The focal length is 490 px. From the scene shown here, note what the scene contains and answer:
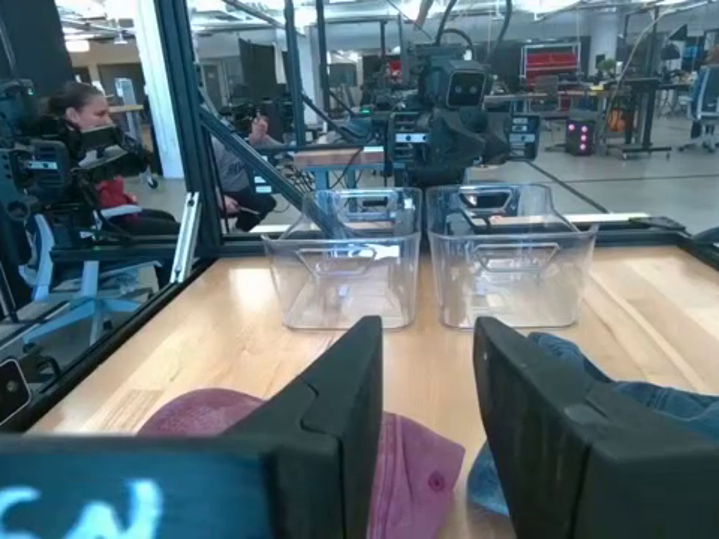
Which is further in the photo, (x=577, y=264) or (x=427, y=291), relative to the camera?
(x=427, y=291)

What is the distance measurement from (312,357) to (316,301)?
0.080 metres

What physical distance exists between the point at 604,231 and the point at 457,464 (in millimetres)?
612

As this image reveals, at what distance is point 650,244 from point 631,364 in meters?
0.384

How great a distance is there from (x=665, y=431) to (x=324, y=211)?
0.607m

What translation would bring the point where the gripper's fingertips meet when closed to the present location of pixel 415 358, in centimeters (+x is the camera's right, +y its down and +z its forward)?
(4.0, 6.8, 36.4)

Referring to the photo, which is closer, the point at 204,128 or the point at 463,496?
the point at 463,496

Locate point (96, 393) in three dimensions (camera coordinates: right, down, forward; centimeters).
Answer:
(-23.9, 11.2, 45.0)

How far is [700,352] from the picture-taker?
17.62 inches

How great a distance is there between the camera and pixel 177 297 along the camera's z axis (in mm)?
661

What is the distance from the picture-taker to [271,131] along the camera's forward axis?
2.328 meters

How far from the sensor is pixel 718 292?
564 mm

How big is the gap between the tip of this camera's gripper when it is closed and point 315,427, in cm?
5.0

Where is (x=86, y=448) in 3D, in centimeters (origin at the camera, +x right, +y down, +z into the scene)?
(-2.0, 1.3, 3.6)

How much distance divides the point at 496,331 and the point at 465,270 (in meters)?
0.417

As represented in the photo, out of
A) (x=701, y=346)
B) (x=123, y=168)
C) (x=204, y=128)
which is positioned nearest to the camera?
(x=701, y=346)

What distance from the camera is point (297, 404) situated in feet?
0.224

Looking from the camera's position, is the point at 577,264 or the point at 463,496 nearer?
the point at 463,496

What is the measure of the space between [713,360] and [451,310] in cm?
24.5

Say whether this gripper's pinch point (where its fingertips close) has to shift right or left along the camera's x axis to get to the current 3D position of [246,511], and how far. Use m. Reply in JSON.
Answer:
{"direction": "left", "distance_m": 0.023}

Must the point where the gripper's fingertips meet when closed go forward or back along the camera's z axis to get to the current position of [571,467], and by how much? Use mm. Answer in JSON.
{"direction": "back", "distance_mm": 46}

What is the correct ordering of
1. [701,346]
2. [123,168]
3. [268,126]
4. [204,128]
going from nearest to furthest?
1. [701,346]
2. [204,128]
3. [123,168]
4. [268,126]

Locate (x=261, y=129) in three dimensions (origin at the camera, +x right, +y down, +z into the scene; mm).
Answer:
(-439, -629, 2215)

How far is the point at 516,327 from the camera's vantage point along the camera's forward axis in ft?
1.690

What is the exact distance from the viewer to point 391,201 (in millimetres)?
655

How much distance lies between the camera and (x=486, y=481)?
1.011 feet

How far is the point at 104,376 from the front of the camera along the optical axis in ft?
1.570
